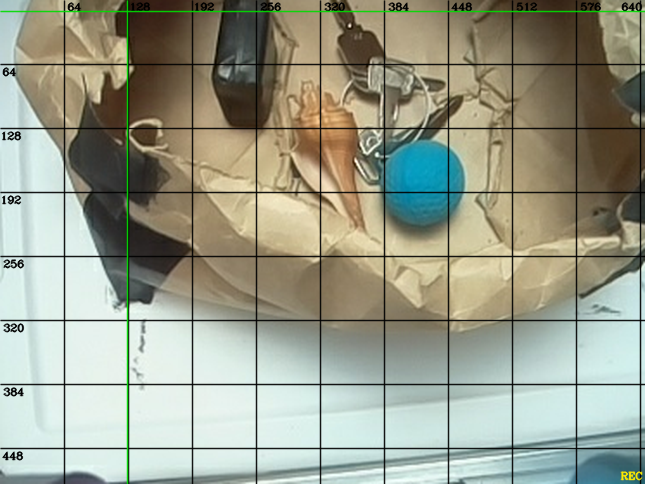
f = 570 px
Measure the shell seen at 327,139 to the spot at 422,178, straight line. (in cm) 5.1 centimeters.
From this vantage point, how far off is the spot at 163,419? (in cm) 29.3 centimeters.
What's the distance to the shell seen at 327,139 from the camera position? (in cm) 29.2 centimeters.
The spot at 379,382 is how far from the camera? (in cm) 29.3 centimeters.
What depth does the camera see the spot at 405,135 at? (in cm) 31.0 centimeters.
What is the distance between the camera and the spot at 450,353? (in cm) 29.4 centimeters.
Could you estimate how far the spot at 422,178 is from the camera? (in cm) 28.5 centimeters.
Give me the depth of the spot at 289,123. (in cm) 31.4 centimeters.
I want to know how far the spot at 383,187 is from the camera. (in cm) 29.4 centimeters.
